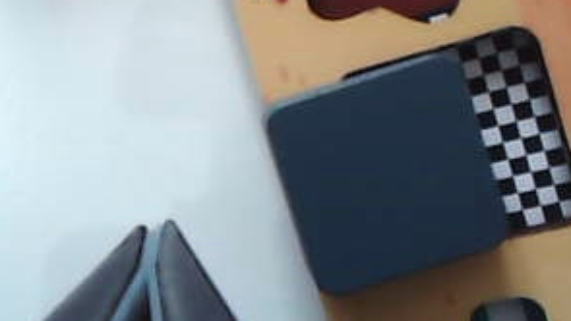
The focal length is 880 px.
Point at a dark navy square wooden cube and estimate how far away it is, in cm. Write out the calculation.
Position in the image: (378, 151)
Endpoints: (356, 75), (416, 269)
Size in the image = √((416 - 356)² + (269 - 75)²) = 203 px
True size ≈ 3.2 cm
Distance = focal length · true size / size in the image = 880 · 3.2 / 203 = 13.9 cm
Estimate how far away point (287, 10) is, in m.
0.153
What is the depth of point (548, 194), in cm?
14.6
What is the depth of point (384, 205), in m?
0.141
